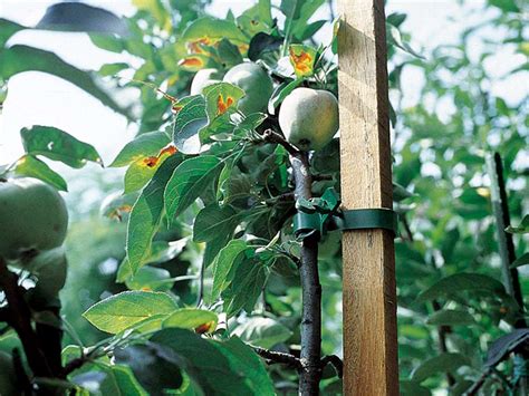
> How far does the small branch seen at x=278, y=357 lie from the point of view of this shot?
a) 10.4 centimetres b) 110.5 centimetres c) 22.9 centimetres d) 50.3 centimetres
b
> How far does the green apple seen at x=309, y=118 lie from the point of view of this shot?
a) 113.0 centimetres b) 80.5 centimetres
a
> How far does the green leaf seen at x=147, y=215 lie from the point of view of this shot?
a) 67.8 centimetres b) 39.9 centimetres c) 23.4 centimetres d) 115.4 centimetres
d
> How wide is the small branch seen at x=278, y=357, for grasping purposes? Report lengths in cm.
1.0 centimetres.
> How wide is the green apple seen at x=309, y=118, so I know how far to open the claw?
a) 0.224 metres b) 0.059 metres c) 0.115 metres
b
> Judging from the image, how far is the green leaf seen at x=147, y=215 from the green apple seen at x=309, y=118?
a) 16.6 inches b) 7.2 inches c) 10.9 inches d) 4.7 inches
b
